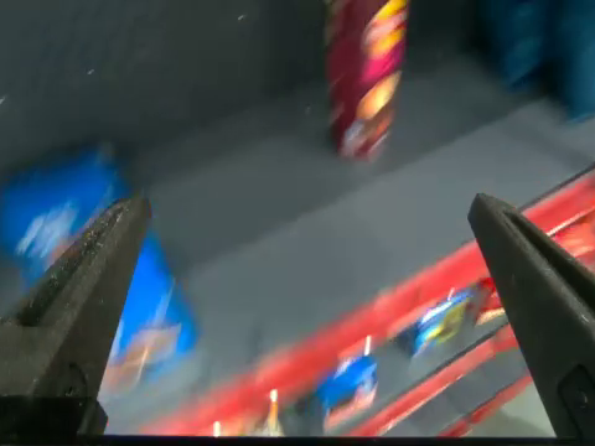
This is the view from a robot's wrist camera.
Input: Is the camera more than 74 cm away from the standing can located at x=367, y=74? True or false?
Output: False
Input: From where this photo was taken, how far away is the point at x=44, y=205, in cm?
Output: 33.1 cm
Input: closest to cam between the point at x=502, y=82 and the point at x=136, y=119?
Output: The point at x=136, y=119
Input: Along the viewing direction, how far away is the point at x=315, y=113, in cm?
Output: 53.3 cm
